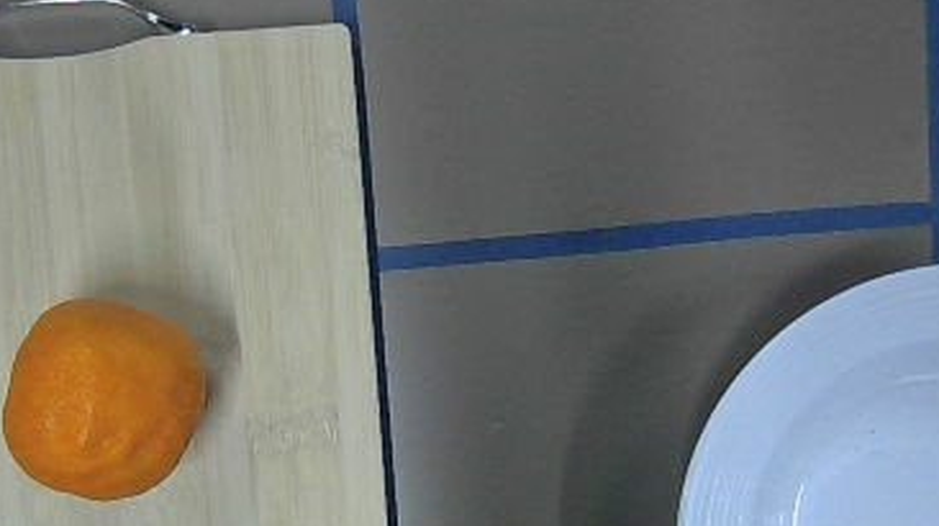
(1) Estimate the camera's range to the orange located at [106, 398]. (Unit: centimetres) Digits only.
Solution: 42.0
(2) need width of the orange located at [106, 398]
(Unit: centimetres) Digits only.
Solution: 6.8
